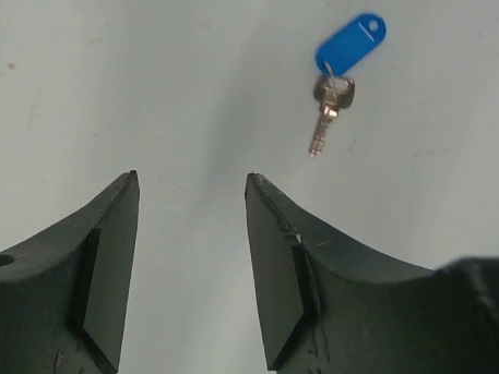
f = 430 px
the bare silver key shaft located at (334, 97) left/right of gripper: Right
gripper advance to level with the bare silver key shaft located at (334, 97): 11.0 cm
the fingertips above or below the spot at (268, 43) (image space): Below
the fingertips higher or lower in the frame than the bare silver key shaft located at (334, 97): Lower
